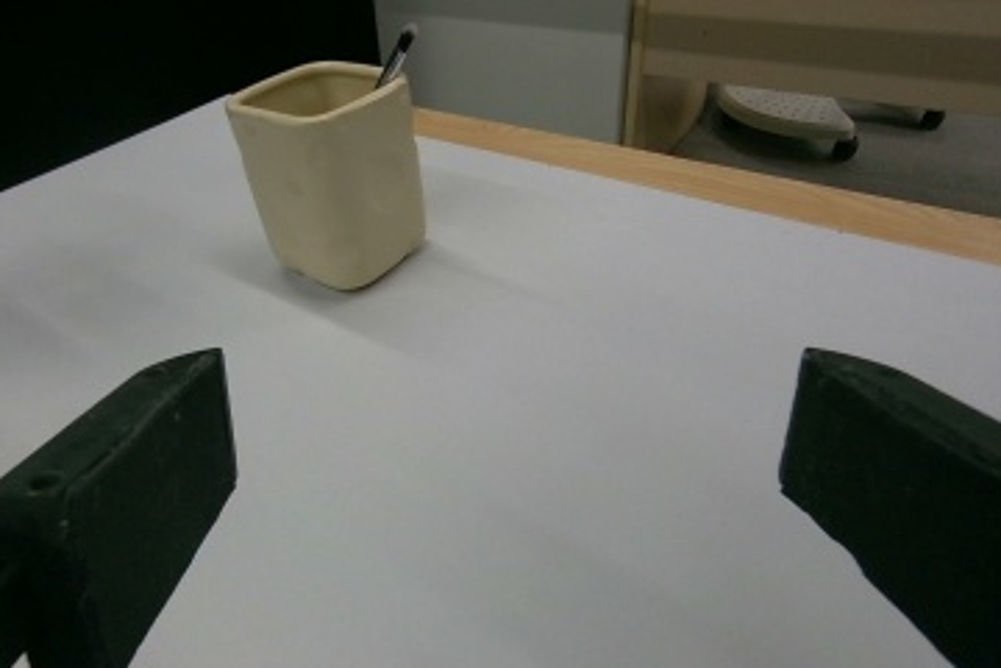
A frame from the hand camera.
How much is the width of the cup at column 321, row 123?
approximately 9.5 cm
What is the real-world size of the cup at column 321, row 123 at its longest?
approximately 13.4 cm
What distance is the cup at column 321, row 123 from the camera at?
approximately 29.0 cm
